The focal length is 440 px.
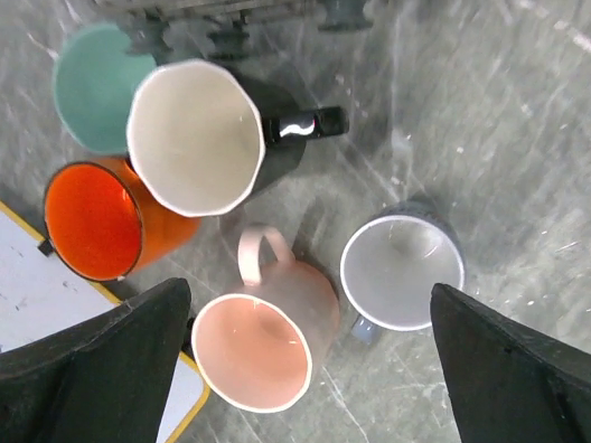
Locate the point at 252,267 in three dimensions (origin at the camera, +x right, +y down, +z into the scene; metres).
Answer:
(-0.028, 0.030, 0.284)

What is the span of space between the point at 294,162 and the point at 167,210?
10.4 cm

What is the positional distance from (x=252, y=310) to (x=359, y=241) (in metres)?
0.147

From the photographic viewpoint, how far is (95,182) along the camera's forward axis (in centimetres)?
33.8

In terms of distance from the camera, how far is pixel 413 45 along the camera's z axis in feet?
0.961

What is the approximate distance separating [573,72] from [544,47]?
0.077ft

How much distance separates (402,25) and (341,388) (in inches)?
11.42

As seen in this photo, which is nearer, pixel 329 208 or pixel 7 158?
pixel 329 208

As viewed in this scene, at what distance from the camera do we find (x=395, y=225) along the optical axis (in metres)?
0.323

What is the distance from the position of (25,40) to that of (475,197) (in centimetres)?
40.7

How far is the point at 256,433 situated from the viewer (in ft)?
1.377

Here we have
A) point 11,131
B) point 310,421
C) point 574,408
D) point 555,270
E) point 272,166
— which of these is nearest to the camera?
point 574,408

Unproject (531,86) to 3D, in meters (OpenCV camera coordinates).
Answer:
(0.150, -0.086, 0.274)

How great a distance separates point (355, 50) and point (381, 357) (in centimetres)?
23.7

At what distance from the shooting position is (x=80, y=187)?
33.1 cm

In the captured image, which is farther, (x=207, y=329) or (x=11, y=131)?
(x=11, y=131)

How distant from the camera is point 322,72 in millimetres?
318

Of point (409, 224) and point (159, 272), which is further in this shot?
point (159, 272)

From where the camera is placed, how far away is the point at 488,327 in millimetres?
102

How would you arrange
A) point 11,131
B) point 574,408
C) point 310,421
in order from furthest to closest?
point 11,131 → point 310,421 → point 574,408

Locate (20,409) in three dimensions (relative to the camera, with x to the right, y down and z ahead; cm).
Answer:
(-4.3, 2.9, 6.8)

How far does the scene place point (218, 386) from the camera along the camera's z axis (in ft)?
1.008

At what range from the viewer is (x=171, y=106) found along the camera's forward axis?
0.253m
